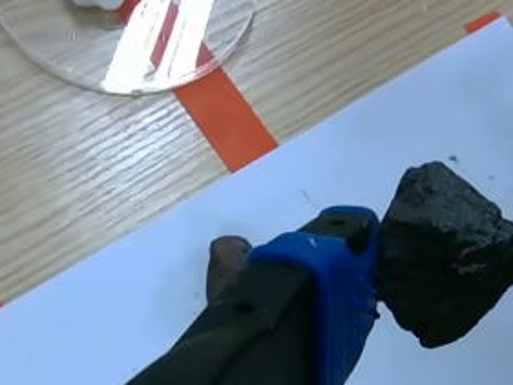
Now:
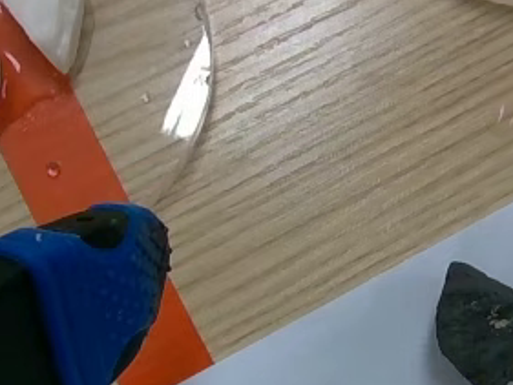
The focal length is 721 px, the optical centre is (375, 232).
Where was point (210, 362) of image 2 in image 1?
[276, 145]
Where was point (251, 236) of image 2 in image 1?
[290, 74]
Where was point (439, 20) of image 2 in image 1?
out of view
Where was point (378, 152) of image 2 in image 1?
[357, 27]
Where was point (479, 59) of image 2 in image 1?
out of view
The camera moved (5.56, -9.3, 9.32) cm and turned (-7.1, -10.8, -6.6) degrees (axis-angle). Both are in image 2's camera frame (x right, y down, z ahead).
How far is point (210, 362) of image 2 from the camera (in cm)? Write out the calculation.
In image 1: (276, 145)
Lens distortion: small
Without the rotation = (276, 145) rotated by (7.1, 10.8, 6.6) degrees = (428, 50)
Shift in y = 50 - 362 = -312 px
Pixels from centre = 50 - 232 = -182 px
Depth = (focal length * move down - pixels from centre * move ahead) / shift = (721 * (-9.3) - (-182) * 9.32) / (-312) = (-6705.3 - (-1696.24)) / (-312) = -5009.06 / (-312) = 16.1 cm
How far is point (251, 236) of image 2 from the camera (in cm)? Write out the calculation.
In image 1: (290, 74)
Lens distortion: small
Without the rotation = (290, 74) rotated by (7.1, 10.8, 6.6) degrees = (450, -24)
Shift in y = -24 - 236 = -260 px
Pixels from centre = -24 - 232 = -256 px
Depth = (focal length * move down - pixels from centre * move ahead) / shift = (721 * (-9.3) - (-256) * 9.32) / (-260) = (-6705.3 - (-2385.92)) / (-260) = -4319.38 / (-260) = 16.6 cm
